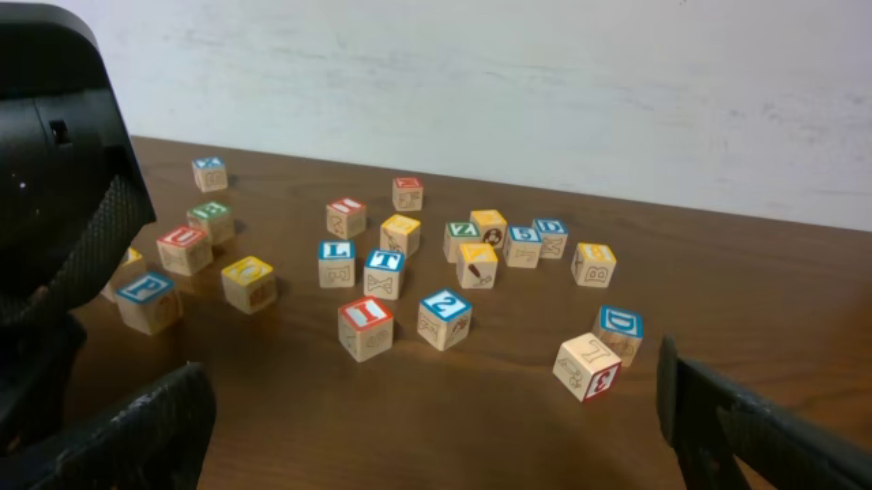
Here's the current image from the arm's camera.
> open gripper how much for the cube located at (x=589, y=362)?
The cube located at (x=589, y=362): about 4.4 centimeters.
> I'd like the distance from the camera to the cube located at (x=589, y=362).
Somewhere near 29.8 centimeters.
